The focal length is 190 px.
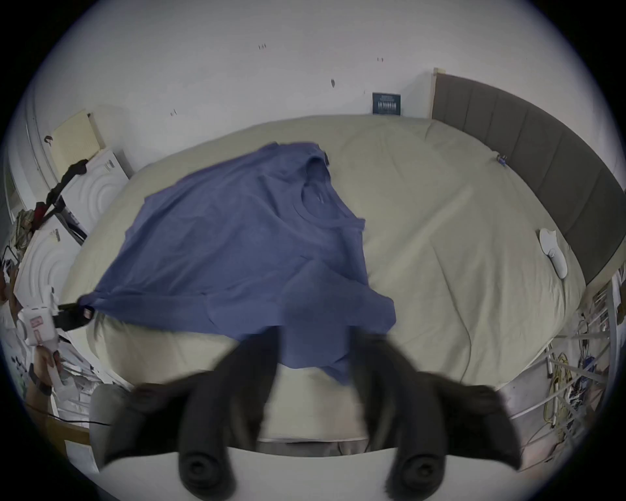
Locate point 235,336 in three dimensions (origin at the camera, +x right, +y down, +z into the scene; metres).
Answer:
(-0.097, 0.107, 0.203)

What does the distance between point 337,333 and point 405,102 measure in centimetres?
125.0

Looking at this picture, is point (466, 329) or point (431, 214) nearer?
point (466, 329)

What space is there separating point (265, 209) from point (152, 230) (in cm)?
33.3

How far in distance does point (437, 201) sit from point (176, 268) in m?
0.507

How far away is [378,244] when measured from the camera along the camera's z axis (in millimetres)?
264

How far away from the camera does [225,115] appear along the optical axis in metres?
0.814

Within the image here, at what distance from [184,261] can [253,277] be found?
0.151 m

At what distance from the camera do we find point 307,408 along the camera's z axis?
15.0 cm

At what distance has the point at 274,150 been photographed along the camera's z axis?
0.459 m

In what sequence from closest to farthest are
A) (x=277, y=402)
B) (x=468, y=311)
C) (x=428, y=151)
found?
(x=277, y=402), (x=468, y=311), (x=428, y=151)

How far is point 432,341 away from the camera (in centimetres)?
17.1

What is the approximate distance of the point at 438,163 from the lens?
15.19 inches

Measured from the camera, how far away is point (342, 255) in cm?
25.8

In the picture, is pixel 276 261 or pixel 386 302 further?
pixel 276 261

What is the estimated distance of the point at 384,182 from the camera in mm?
353

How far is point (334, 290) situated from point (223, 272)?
0.170 metres

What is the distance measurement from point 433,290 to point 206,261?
1.123 ft

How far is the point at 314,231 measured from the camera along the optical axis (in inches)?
11.26

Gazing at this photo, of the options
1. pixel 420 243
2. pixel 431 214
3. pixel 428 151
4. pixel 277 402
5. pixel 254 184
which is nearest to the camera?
pixel 277 402

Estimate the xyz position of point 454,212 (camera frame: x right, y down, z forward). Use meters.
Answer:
(0.269, -0.074, 0.284)

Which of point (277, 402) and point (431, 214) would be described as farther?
point (431, 214)

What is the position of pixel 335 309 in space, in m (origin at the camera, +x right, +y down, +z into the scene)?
(0.026, 0.066, 0.203)
